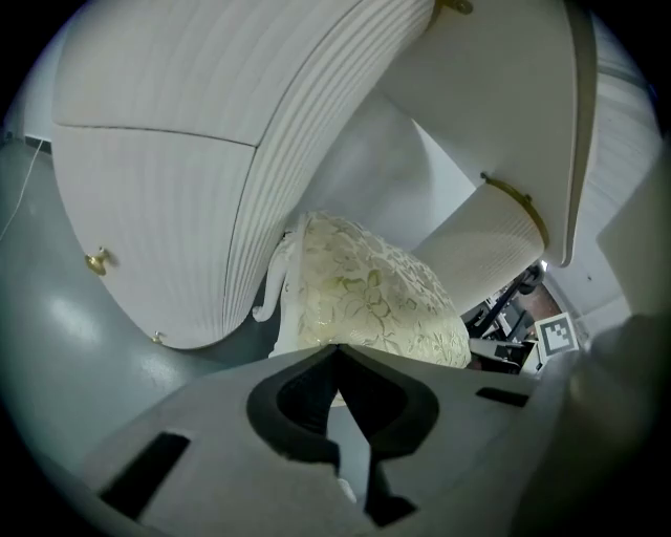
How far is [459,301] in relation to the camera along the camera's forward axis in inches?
15.43

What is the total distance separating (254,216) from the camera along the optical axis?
5.85 inches

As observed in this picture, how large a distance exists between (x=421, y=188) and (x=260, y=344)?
83.2cm

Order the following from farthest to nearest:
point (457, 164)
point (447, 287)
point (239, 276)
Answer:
point (457, 164), point (447, 287), point (239, 276)

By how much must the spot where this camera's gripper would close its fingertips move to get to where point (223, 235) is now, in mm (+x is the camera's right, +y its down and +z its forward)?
(-116, -84, 24)

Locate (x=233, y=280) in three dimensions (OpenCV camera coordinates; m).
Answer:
(-0.146, 0.020, 0.204)

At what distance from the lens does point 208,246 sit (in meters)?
0.127

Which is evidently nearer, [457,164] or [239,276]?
[239,276]

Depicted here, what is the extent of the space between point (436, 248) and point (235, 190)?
0.499 meters

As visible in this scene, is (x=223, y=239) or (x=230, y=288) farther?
(x=230, y=288)

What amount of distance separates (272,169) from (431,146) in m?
0.654

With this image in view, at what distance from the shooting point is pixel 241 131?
0.074m

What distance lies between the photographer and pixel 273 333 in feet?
1.478

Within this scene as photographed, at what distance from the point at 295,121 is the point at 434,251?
476mm

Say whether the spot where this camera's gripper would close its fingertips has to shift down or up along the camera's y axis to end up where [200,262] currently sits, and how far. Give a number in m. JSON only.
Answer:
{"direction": "up", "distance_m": 0.057}

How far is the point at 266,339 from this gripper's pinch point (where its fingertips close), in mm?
415

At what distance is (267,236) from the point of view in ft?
0.664

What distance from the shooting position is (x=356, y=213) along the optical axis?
2.161 ft

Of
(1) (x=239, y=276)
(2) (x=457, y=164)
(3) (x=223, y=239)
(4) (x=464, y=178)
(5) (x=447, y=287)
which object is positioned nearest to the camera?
(3) (x=223, y=239)

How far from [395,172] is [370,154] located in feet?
0.406

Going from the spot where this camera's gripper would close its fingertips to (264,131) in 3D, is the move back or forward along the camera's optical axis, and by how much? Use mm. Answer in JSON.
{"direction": "back", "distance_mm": 24}

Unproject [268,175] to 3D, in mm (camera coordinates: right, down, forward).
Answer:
(-59, -81, 124)

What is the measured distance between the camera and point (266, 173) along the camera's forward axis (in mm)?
120

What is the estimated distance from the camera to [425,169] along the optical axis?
52.8cm

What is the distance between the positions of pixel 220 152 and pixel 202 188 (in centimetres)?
2.8

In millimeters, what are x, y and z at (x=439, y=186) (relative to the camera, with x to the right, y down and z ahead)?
(458, -352, 574)

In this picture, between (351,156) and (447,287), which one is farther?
(351,156)
